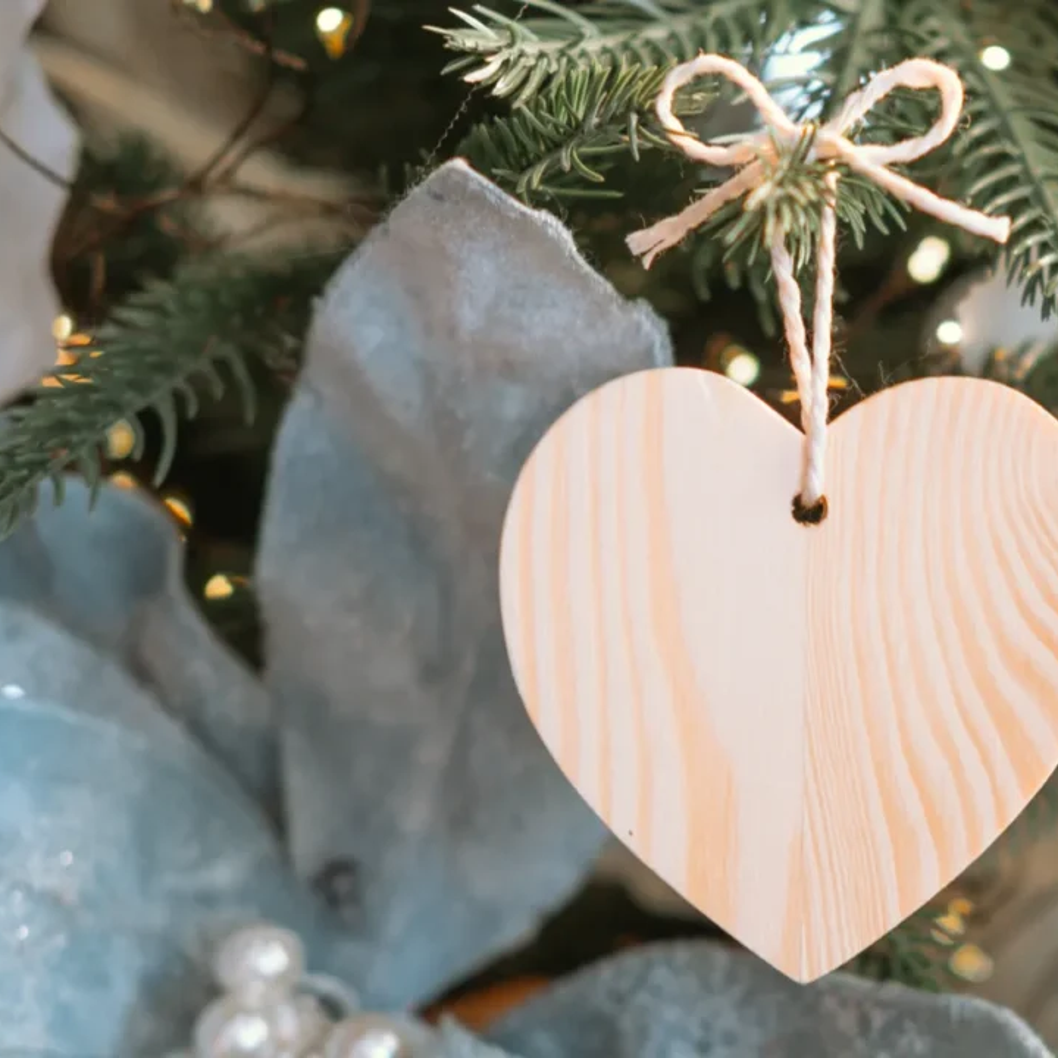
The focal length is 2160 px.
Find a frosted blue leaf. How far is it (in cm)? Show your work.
Position in the image: (423, 581)
Opposite edges: (396, 1004), (457, 162)
Span in pixels = √((457 − 396)² + (1004 − 162)²) = 844 px
True span ≈ 11.7 cm
Depth = focal length × true span ÷ span in pixels = 2160 × 11.7 ÷ 844 = 29.9 cm
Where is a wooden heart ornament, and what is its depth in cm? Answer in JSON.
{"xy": [805, 638], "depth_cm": 27.2}
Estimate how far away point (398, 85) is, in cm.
35.7
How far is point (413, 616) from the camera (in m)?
0.302
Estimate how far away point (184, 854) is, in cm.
30.0
